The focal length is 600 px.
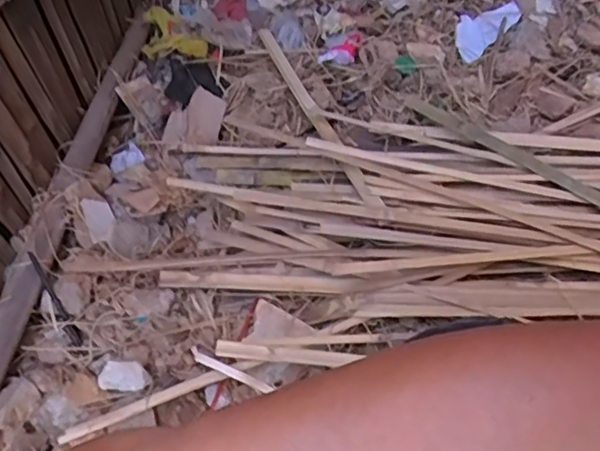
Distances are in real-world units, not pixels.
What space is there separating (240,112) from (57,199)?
361 mm

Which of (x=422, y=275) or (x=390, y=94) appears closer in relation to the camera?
(x=422, y=275)

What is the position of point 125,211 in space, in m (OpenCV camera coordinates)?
(-0.275, -0.022, 0.947)

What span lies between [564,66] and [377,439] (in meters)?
1.024

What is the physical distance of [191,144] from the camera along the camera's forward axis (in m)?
1.007

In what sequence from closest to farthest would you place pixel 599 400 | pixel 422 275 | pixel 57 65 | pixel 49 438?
pixel 599 400 < pixel 49 438 < pixel 422 275 < pixel 57 65

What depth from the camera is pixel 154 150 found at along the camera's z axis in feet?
3.393

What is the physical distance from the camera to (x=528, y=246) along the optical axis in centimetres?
82.8

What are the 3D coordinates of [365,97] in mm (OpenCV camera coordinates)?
(118, -230, 1086)

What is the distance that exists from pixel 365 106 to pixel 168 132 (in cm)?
35.4

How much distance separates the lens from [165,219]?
98.5cm

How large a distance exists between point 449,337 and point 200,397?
53.0cm

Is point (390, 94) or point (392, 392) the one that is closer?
point (392, 392)

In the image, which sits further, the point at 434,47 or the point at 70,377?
the point at 434,47

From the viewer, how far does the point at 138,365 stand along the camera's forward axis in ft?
2.476

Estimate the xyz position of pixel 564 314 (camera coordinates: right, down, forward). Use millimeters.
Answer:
(345, 116, 783)

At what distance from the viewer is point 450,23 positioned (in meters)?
1.209

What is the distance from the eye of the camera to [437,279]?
2.728 ft

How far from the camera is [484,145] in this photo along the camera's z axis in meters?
0.943

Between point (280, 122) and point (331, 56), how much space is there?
0.546 feet

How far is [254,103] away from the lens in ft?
3.573

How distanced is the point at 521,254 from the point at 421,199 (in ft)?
0.514

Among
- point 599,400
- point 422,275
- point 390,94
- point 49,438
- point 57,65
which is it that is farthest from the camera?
point 390,94
